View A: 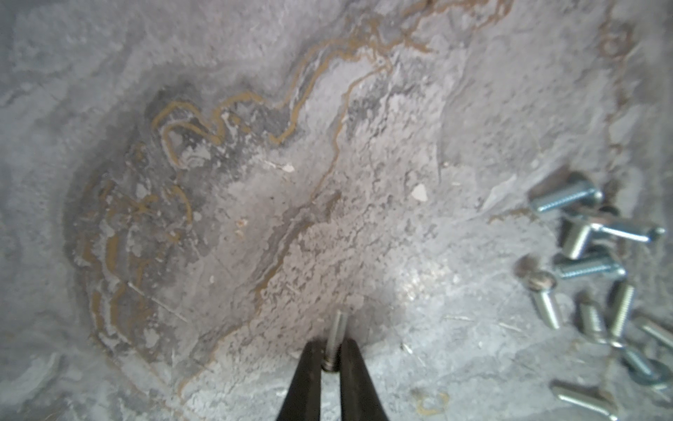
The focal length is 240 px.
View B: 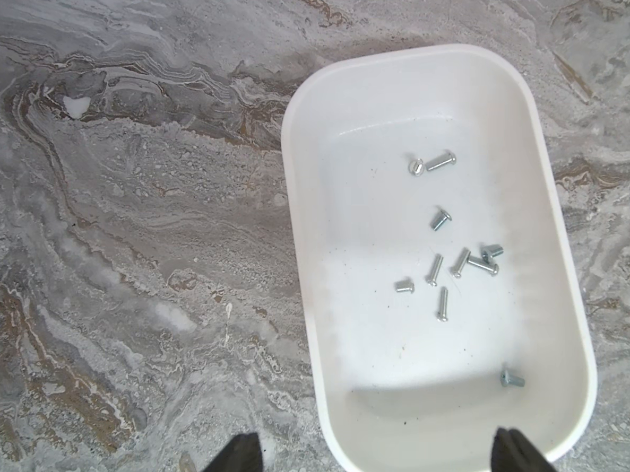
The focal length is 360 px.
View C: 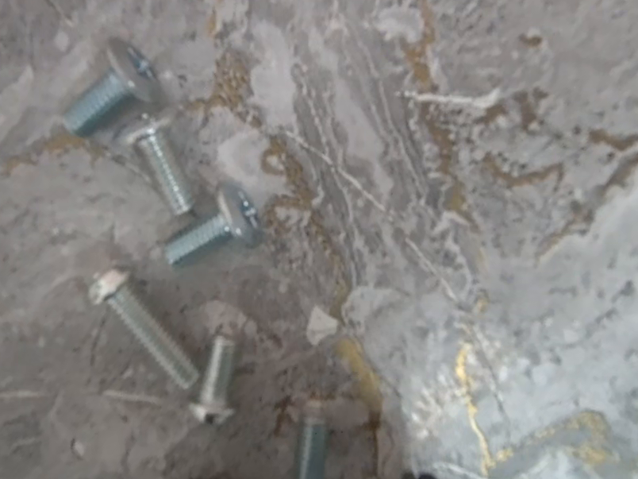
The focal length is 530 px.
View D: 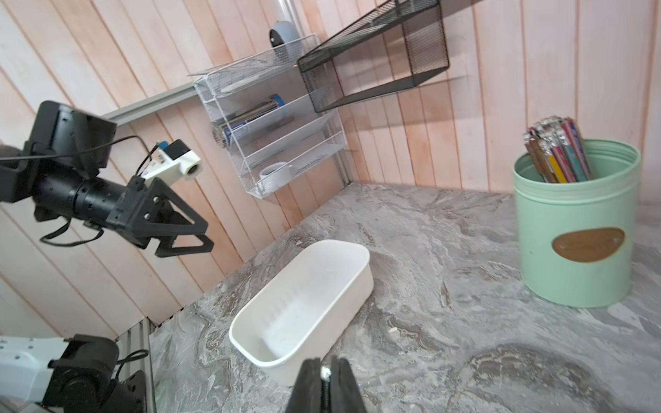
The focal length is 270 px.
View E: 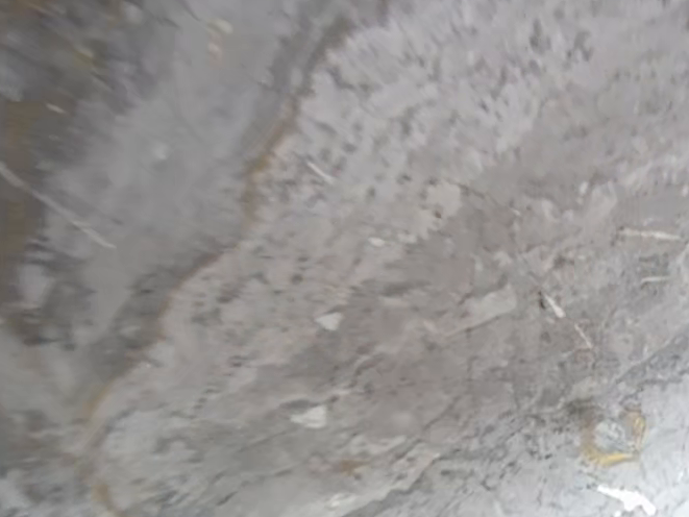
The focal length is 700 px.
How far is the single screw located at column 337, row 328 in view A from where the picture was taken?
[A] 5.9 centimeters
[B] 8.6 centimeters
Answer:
B
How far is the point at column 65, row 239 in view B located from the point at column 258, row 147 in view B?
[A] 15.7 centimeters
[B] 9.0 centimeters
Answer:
A
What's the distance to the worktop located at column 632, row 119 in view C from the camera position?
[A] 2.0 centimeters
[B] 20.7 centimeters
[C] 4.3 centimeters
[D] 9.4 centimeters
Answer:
D
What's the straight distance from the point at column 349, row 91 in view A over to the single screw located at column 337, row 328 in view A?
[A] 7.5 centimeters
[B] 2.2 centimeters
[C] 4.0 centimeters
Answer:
A
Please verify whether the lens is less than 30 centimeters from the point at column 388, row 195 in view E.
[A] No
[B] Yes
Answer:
B
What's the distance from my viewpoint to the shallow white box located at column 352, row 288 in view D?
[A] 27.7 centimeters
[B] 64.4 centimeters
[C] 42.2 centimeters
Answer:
C
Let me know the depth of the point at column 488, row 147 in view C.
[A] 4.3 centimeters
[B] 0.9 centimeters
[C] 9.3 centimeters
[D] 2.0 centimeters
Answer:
C
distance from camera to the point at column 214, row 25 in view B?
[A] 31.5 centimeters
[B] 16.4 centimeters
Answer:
A
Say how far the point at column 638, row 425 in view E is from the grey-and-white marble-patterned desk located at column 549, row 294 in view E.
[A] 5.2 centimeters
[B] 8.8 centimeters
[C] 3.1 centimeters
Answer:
C
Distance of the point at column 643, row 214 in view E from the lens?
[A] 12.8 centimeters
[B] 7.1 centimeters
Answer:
A
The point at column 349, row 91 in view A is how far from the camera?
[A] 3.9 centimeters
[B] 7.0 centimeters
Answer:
B
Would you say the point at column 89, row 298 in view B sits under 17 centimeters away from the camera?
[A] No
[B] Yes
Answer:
A
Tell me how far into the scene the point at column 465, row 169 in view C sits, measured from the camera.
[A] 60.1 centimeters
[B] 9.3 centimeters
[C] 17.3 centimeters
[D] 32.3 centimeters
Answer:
B
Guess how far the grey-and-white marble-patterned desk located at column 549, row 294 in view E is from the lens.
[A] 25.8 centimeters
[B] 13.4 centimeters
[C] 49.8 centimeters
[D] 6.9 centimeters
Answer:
B
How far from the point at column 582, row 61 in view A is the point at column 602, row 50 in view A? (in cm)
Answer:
0.6 centimeters
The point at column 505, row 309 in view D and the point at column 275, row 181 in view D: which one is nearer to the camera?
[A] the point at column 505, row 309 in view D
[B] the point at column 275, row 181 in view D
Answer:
A
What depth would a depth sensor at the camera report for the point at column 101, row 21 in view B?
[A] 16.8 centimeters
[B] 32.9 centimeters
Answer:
B
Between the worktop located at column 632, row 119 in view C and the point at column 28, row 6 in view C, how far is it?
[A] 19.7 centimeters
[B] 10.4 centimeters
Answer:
B
